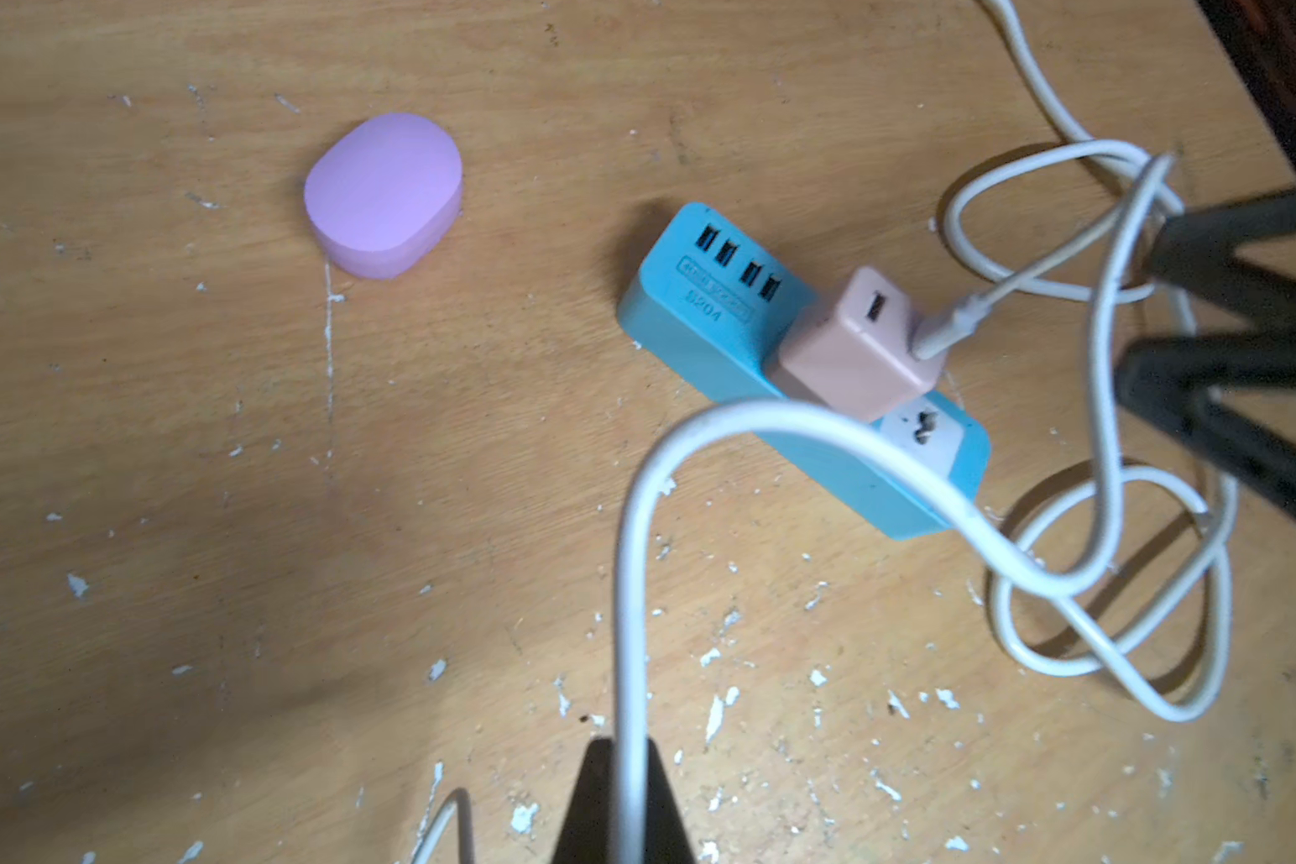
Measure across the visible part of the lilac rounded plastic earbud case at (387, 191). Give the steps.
Physical size ≈ 6.1 cm
Edges: (326, 253), (447, 132)
Apparent size = √((447 − 326)² + (253 − 132)²) = 171 px
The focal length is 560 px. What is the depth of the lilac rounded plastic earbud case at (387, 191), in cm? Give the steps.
Depth = focal length × physical size ÷ apparent size = 560 × 6.1 ÷ 171 = 20.0 cm
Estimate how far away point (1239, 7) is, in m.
0.454
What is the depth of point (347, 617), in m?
0.184
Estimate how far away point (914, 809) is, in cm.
22.0
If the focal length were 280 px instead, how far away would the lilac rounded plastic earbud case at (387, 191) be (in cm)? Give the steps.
Depth = focal length × physical size ÷ apparent size = 280 × 6.1 ÷ 171 = 10.0 cm
